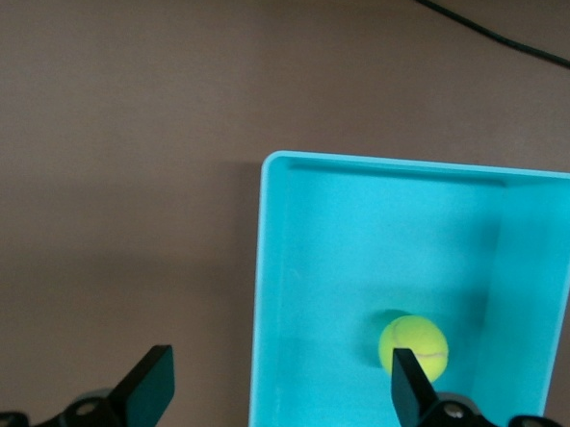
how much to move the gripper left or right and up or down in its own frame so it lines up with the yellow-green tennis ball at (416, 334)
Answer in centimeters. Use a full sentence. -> To line the gripper up with the yellow-green tennis ball at (416, 334) in its own frame, it should move 11.1 cm to the right and 6.7 cm down.
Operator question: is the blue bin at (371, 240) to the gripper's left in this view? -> No.
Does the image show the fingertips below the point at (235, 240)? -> Yes.
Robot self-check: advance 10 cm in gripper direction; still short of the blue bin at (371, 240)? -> Yes.
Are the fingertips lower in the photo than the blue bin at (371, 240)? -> Yes.
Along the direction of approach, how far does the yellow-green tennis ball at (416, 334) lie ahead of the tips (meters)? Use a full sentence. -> Ignoring sideways offset, the yellow-green tennis ball at (416, 334) is ahead of the fingertips along the approach axis by 0.176 m.
